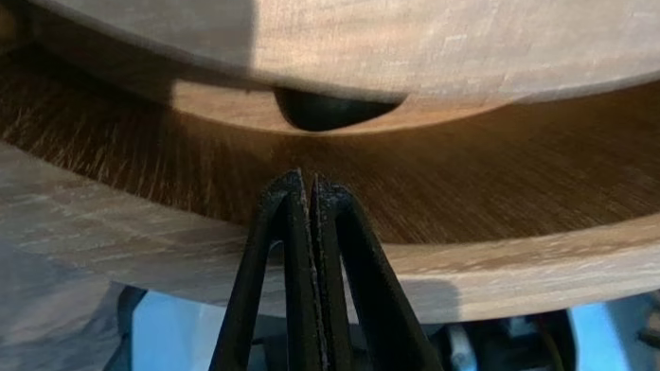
### Given 0.2 m, is pixel (509, 14) nearer the camera than that?
Yes.

### i need the depth for pixel (127, 141)
0.139 m.

### Can you measure pixel (640, 8) to pixel (473, 220)?
0.055 m.

### between pixel (640, 8) and pixel (473, 220) which is further from camera
Pixel (473, 220).

### How far does the camera sit from pixel (636, 28)?
0.132 m.

